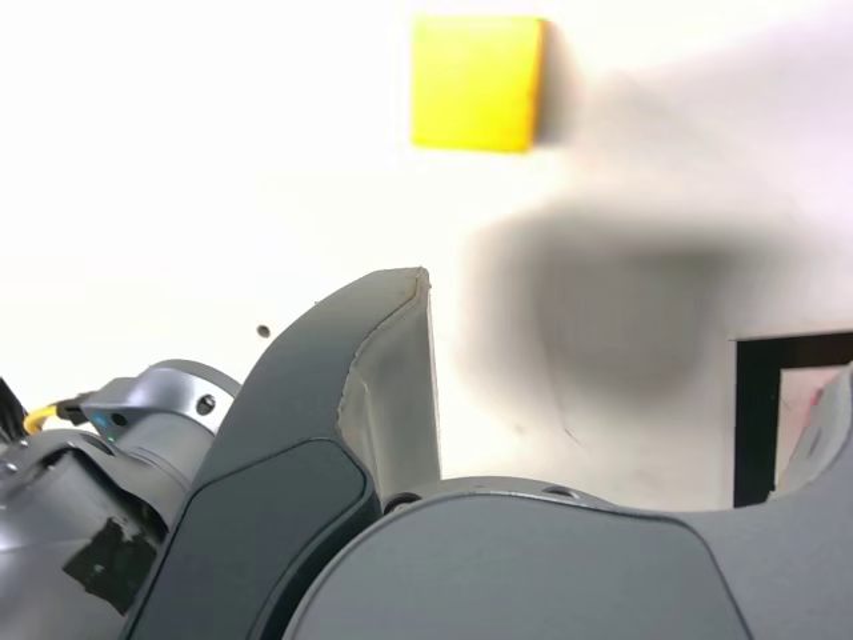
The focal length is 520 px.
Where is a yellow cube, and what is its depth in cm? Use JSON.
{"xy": [477, 66], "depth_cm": 16.1}
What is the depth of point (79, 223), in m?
0.28
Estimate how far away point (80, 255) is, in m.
0.30
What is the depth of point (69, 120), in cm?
25.3
